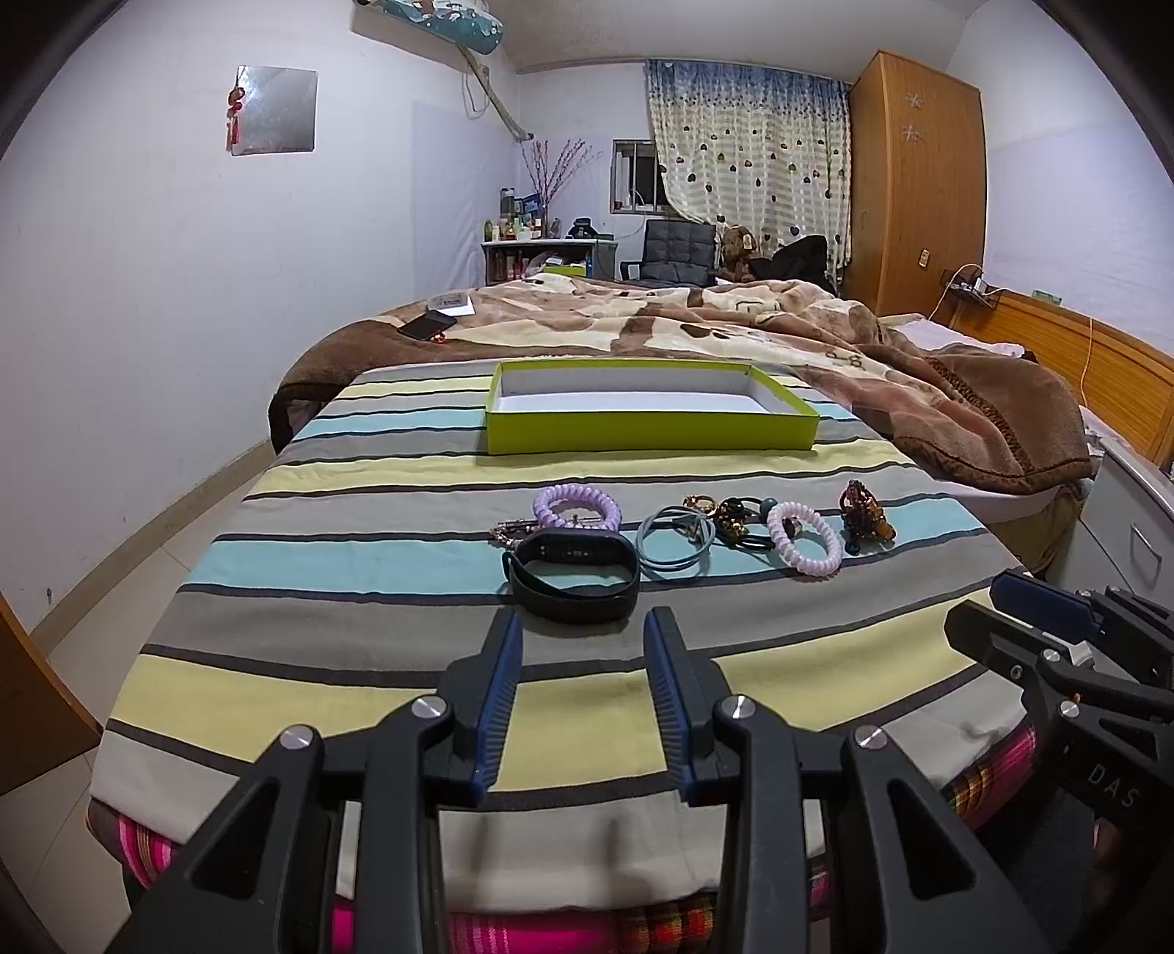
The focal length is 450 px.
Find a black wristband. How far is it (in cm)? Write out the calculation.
Location: (580, 548)
Endpoints: (505, 576), (639, 576)
Span in the image = 639 - 505 = 134 px
Real span: about 6.5 cm
Distance from the camera = focal length * real span / span in the image = 450 * 6.5 / 134 = 21.8 cm
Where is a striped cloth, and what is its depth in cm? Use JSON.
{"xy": [352, 574], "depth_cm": 21.7}
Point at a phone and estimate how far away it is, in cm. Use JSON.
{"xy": [430, 323], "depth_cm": 95.9}
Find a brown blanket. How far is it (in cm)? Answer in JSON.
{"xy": [939, 412], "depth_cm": 65.7}
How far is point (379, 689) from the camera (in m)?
0.159
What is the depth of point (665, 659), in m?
0.095
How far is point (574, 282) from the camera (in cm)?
163.7
